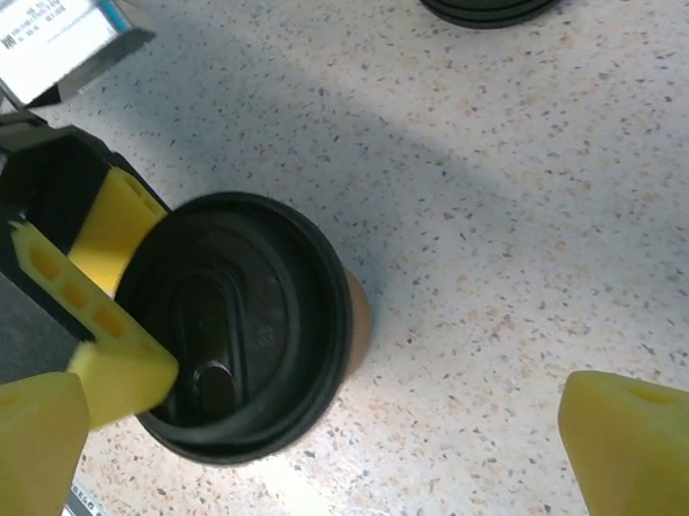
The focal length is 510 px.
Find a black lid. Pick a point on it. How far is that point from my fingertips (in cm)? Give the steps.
Where the fingertips would meet: at (321, 397), depth ≈ 9.3 cm
Black lid: at (235, 280), depth ≈ 15.6 cm
Forward = object depth − fingertip depth = 15.6 − 9.3 = 6.3 cm
Right of the fingertips ≈ -2.5 cm
Down from the fingertips ≈ -1.2 cm
Distance = √(forward² + right² + down²) = √(6.3² + (-2.5)² + (-1.2)²) = 6.9 cm
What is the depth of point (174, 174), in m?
0.30
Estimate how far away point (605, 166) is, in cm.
22.4
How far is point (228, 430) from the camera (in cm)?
14.6
